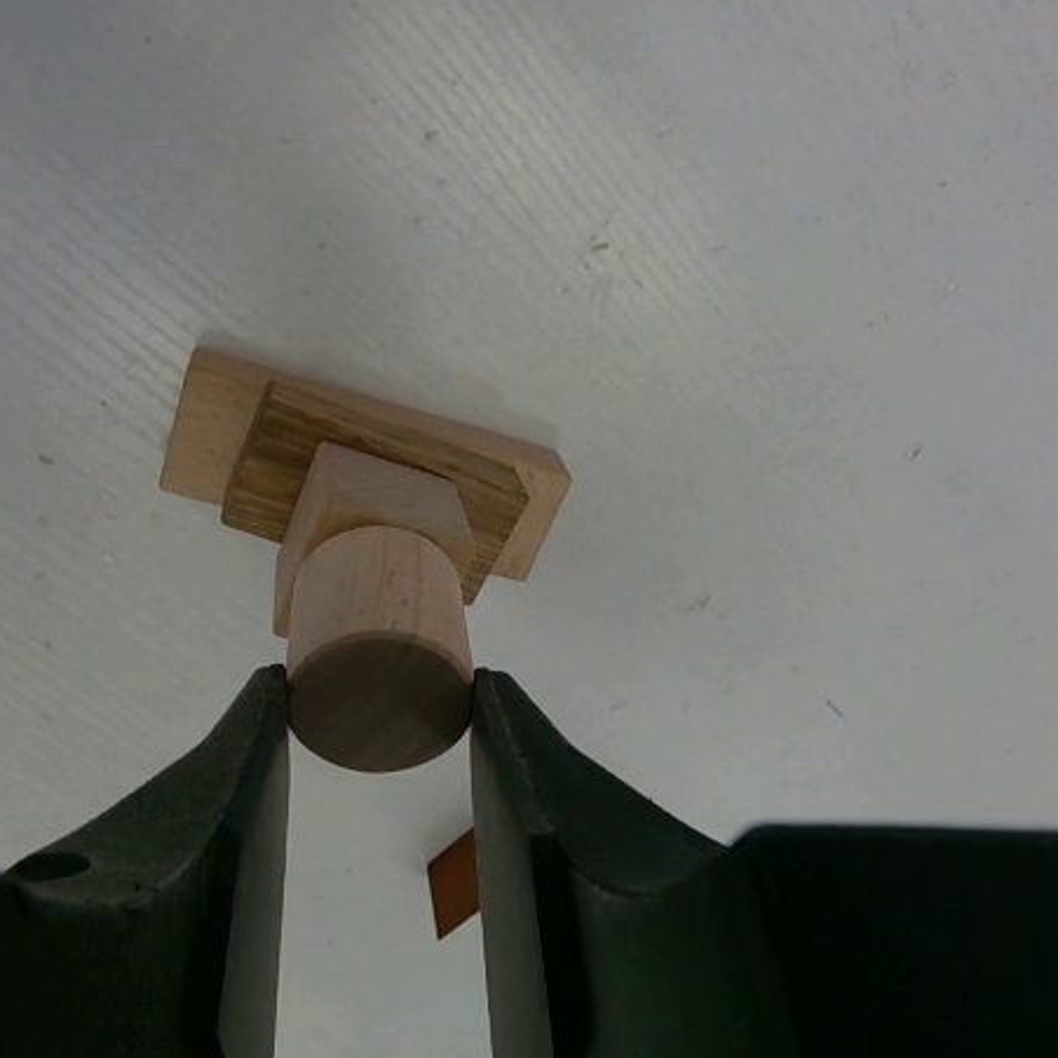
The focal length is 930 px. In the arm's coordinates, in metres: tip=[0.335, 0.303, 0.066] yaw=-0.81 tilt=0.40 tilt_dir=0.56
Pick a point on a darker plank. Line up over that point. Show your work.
Darker plank: at (491, 484)
Where the gripper would land: (390, 665)
Offset right in the image ~ 0.025 m
Offset up in the image ~ 0.008 m
Image right, in the arm's axes = (cos(yaw), sin(yaw)) = (cos(-0.81), sin(-0.81)) = (0.689, -0.724)
Image up, in the arm's axes = (-sin(yaw), cos(yaw)) = (0.724, 0.689)
Move = offset right * image right + offset up * image up = 0.025 * (0.689, -0.724) + 0.008 * (0.724, 0.689) = (0.023, -0.013) m
New position = tip + move = (0.335, 0.303) + (0.023, -0.013) = (0.358, 0.290) m
Length of the move = sqrt(0.023**2 + (-0.013)**2) = 0.026 m
Lined up already (within 0.02 m)? 0.026 >= 0.02, so no
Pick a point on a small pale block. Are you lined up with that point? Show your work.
Small pale block: at (362, 505)
Where the gripper would land: (390, 665)
Offset right in the image ~ -0.002 m
Offset up in the image ~ 0.015 m
Image right, in the arm's axes = (cos(yaw), sin(yaw)) = (cos(-0.81), sin(-0.81)) = (0.689, -0.724)
Image up, in the arm's axes = (-sin(yaw), cos(yaw)) = (0.724, 0.689)
Move = offset right * image right + offset up * image up = -0.002 * (0.689, -0.724) + 0.015 * (0.724, 0.689) = (0.009, 0.012) m
New position = tip + move = (0.335, 0.303) + (0.009, 0.012) = (0.344, 0.315) m
Length of the move = sqrt(0.009**2 + 0.012**2) = 0.015 m
Lined up (within 0.02 m)? 0.015 < 0.02, so yes
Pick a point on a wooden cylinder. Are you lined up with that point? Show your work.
Wooden cylinder: at (381, 658)
Where the gripper would land: (390, 665)
Offset right in the image ~ -0.002 m
Offset up in the image ~ 0.011 m
Image right, in the arm's axes = (cos(yaw), sin(yaw)) = (cos(-0.81), sin(-0.81)) = (0.689, -0.724)
Image up, in the arm's axes = (-sin(yaw), cos(yaw)) = (0.724, 0.689)
Move = offset right * image right + offset up * image up = -0.002 * (0.689, -0.724) + 0.011 * (0.724, 0.689) = (0.007, 0.009) m
New position = tip + move = (0.335, 0.303) + (0.007, 0.009) = (0.342, 0.312) m
Length of the move = sqrt(0.007**2 + 0.009**2) = 0.011 m
Lined up (within 0.02 m)? 0.011 < 0.02, so yes
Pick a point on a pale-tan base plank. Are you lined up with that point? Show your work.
Pale-tan base plank: at (209, 437)
Where the gripper would land: (390, 665)
Offset right in the image ~ -0.034 m
Offset up in the image ~ 0.015 m
Image right, in the arm's axes = (cos(yaw), sin(yaw)) = (cos(-0.81), sin(-0.81)) = (0.689, -0.724)
Image up, in the arm's axes = (-sin(yaw), cos(yaw)) = (0.724, 0.689)
Move = offset right * image right + offset up * image up = -0.034 * (0.689, -0.724) + 0.015 * (0.724, 0.689) = (-0.013, 0.035) m
New position = tip + move = (0.335, 0.303) + (-0.013, 0.035) = (0.322, 0.338) m
Length of the move = sqrt((-0.013)**2 + 0.035**2) = 0.037 m
Lined up (within 0.02 m)? 0.037 >= 0.02, so no
